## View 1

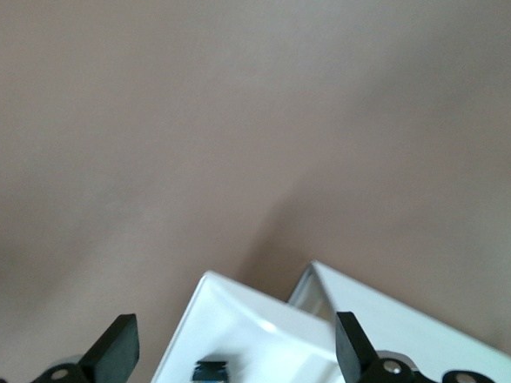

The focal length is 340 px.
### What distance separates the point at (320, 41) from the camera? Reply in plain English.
From where the picture was taken, the point at (320, 41) is about 42.4 cm away.

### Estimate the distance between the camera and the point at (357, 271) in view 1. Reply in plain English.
From where the picture was taken, the point at (357, 271) in view 1 is about 48.1 cm away.

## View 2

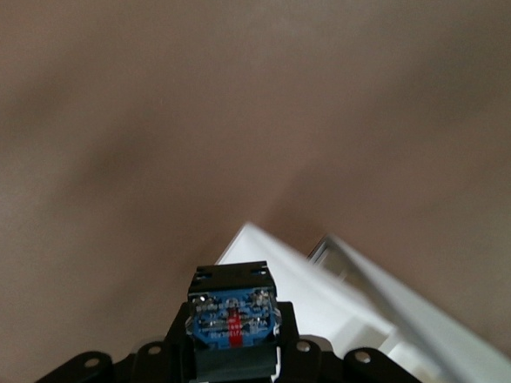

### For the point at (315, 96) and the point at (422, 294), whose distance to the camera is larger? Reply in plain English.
Between the point at (315, 96) and the point at (422, 294), the more distant from the lens is the point at (422, 294).

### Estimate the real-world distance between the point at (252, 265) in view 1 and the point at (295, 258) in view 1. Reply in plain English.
A straight line from the point at (252, 265) in view 1 to the point at (295, 258) in view 1 would be 6.1 cm long.

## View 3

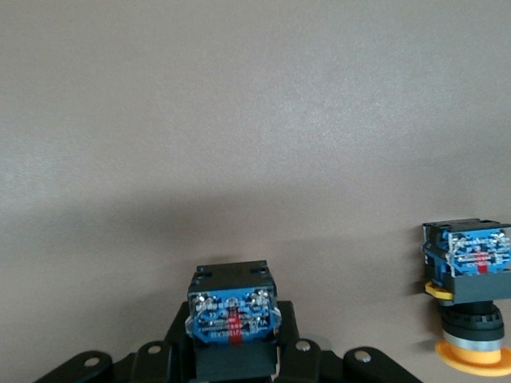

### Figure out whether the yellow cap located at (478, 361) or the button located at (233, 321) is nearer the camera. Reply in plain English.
Checking the button located at (233, 321) against the yellow cap located at (478, 361), the one with less depth is the button.

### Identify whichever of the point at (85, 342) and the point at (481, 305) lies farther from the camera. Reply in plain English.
From the camera's viewpoint, the farther of the point at (85, 342) and the point at (481, 305) is the point at (85, 342).

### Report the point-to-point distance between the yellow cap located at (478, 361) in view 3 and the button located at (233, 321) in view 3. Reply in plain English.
The direct distance between the yellow cap located at (478, 361) in view 3 and the button located at (233, 321) in view 3 works out to 13.7 cm.

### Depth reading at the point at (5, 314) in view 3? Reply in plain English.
The estimated depth of the point at (5, 314) in view 3 from the camera is 19.8 cm.

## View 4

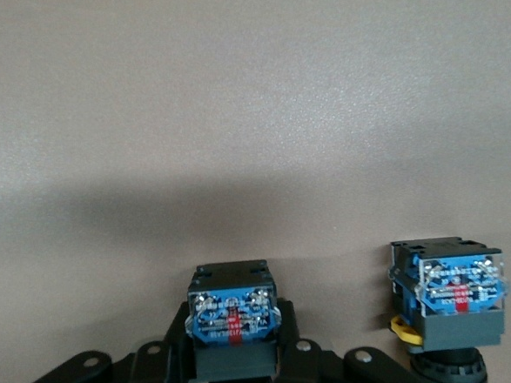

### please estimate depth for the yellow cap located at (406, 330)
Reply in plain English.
The z-distance from the camera to the yellow cap located at (406, 330) is 13.6 cm.

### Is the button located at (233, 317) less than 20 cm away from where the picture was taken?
Yep

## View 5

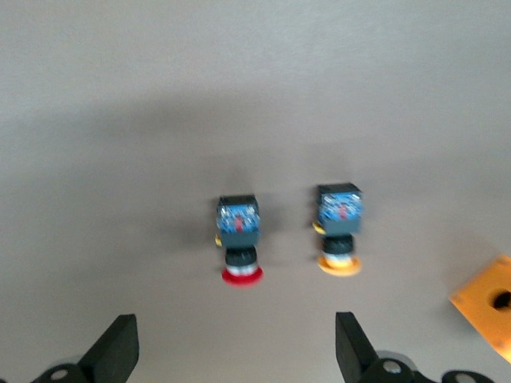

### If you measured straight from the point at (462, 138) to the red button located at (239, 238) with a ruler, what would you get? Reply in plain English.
The red button located at (239, 238) lies at a distance from the point at (462, 138) of about 21.3 cm.

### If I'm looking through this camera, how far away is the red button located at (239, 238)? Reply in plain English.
The red button located at (239, 238) is at a depth of 28.6 cm.

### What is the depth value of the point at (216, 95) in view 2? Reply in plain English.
The point at (216, 95) in view 2 is at a depth of 40.3 cm.

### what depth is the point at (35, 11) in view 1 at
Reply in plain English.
The camera is separated from the point at (35, 11) in view 1 by 41.2 cm.

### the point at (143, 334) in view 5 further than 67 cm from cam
Nope

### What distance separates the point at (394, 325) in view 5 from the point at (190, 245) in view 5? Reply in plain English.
The actual distance between the point at (394, 325) in view 5 and the point at (190, 245) in view 5 is close to 23.5 cm.

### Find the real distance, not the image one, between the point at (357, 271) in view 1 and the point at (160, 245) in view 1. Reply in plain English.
Measured point to point, the point at (357, 271) in view 1 and the point at (160, 245) in view 1 are 28.2 cm apart.

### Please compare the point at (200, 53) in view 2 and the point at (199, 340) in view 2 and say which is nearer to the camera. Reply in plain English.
Comparing how far the point at (200, 53) in view 2 and the point at (199, 340) in view 2 are from the camera, the nearer is the point at (199, 340) in view 2.

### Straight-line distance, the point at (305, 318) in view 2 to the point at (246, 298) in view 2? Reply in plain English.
The point at (305, 318) in view 2 and the point at (246, 298) in view 2 sit about 33.4 cm from each other.

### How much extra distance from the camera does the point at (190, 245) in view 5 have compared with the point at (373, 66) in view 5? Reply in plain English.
Along the optical axis, the point at (190, 245) in view 5 is offset behind the point at (373, 66) in view 5 by 4.9 cm.

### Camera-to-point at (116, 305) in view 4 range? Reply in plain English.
The distance between the lens and the point at (116, 305) in view 4 is 15.5 cm.

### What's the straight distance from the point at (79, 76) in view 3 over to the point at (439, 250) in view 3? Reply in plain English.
A straight line from the point at (79, 76) in view 3 to the point at (439, 250) in view 3 would be 21.8 cm long.

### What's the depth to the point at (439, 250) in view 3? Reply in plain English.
The estimated depth of the point at (439, 250) in view 3 from the camera is 17.6 cm.

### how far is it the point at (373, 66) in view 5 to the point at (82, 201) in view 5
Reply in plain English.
The segment joining the point at (373, 66) in view 5 and the point at (82, 201) in view 5 has a length of 27.4 cm.

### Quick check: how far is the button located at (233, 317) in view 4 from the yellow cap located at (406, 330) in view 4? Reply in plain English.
Straight-line distance, the button located at (233, 317) in view 4 to the yellow cap located at (406, 330) in view 4: 7.2 cm.

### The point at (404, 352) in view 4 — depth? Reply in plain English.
In camera coordinates, the point at (404, 352) in view 4 has a depth of 15.7 cm.

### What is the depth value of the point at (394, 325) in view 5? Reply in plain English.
The point at (394, 325) in view 5 appears at a camera distance of 35.8 cm.

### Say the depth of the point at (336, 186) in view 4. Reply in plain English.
The point at (336, 186) in view 4 is at a depth of 15.0 cm.

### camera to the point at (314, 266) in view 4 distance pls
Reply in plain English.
The distance between the camera and the point at (314, 266) in view 4 comes out to 15.3 cm.

